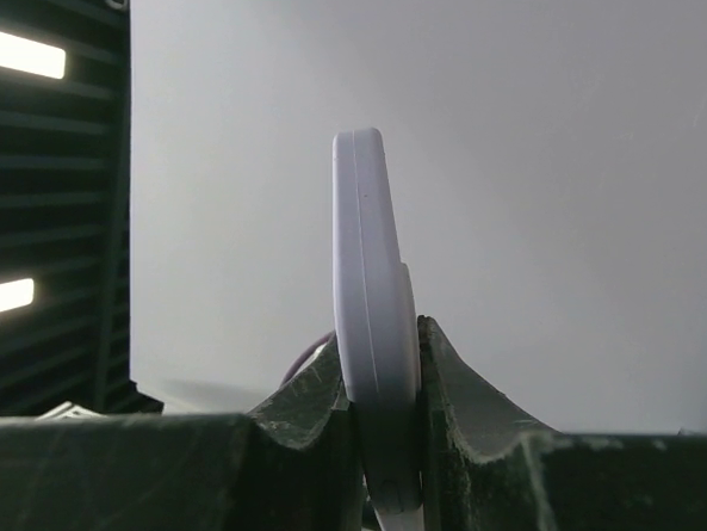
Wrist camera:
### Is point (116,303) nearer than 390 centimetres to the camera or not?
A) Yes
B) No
A

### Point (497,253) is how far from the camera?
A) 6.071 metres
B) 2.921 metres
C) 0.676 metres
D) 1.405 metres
C

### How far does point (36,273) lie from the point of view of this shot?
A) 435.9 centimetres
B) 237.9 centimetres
B

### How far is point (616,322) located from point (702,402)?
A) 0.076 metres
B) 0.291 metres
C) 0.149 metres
C

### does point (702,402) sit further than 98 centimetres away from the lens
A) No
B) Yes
A

